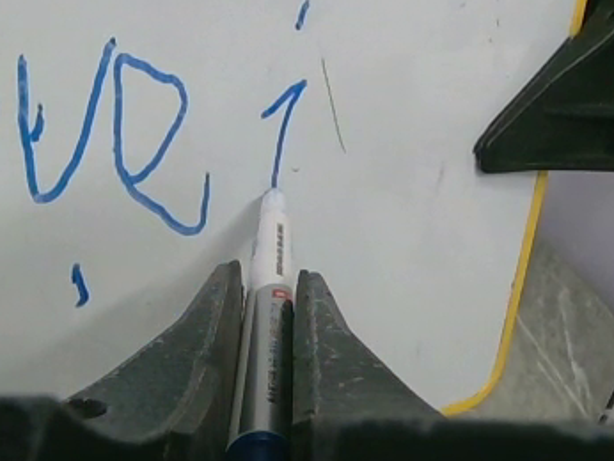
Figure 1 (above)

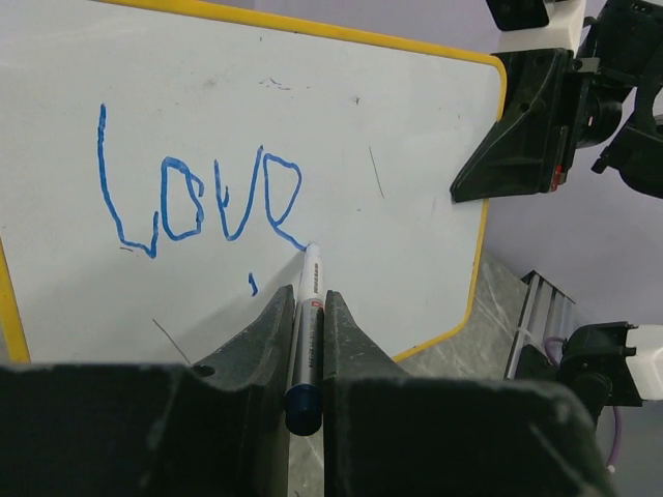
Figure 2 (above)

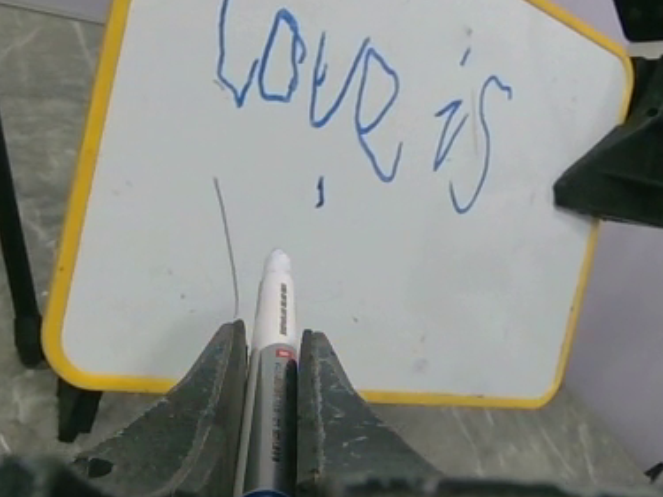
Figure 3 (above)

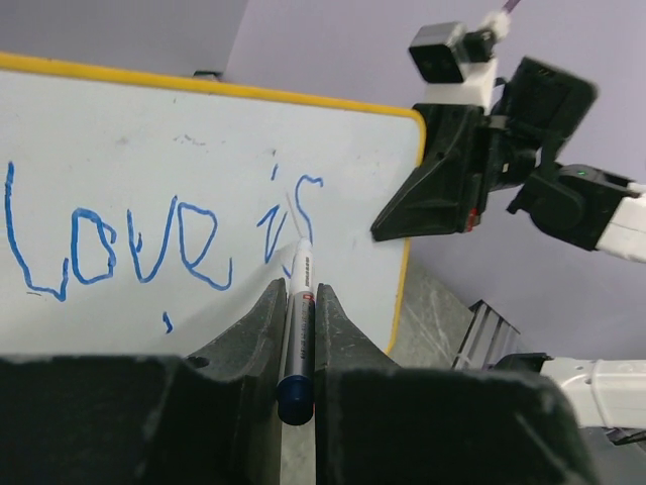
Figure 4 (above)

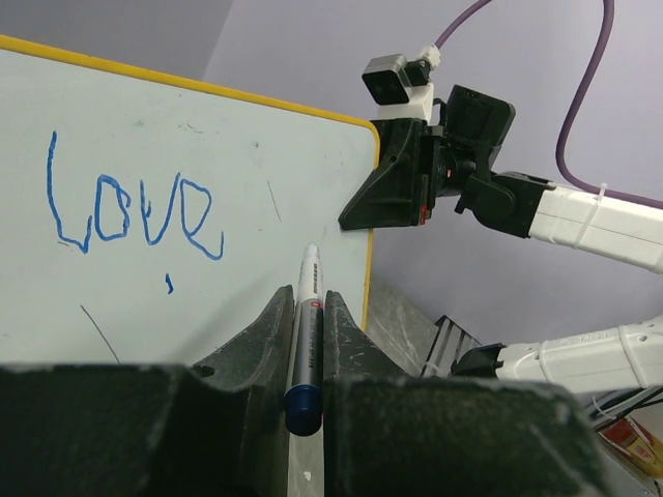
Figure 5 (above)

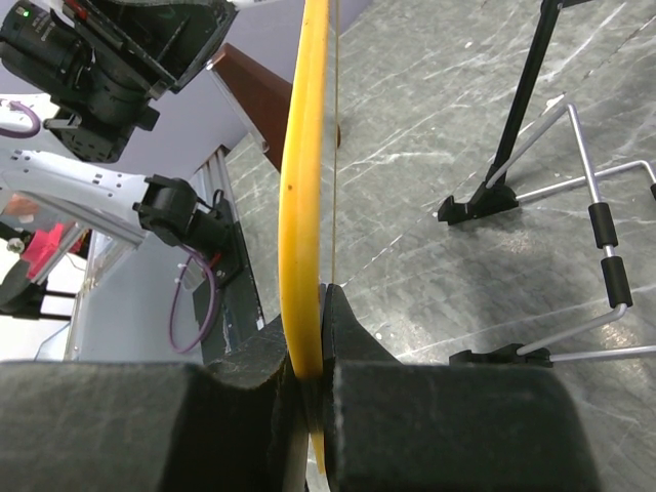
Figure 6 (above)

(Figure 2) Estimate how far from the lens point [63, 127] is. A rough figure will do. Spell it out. thirteen centimetres
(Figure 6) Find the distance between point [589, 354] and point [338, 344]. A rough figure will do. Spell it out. twenty-seven centimetres
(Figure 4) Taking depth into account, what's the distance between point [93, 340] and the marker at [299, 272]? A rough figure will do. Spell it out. eleven centimetres
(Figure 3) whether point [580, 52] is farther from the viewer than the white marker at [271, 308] yes
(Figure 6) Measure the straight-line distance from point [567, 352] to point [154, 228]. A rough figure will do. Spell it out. fifty-three centimetres
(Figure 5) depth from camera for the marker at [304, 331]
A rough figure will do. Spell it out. twelve centimetres
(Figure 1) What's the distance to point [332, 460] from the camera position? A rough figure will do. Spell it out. four centimetres
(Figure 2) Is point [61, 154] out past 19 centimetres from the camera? no
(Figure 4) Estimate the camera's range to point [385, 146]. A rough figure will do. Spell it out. twenty-nine centimetres
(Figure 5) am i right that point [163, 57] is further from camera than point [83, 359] yes
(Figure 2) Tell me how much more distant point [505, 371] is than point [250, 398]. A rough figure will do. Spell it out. forty-eight centimetres
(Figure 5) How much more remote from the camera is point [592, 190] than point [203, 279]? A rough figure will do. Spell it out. thirteen centimetres
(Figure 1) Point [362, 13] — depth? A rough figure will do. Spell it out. twenty-two centimetres
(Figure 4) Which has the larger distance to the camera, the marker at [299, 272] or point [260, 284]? point [260, 284]
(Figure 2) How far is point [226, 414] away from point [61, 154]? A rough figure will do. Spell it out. twelve centimetres
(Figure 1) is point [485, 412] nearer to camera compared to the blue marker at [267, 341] no
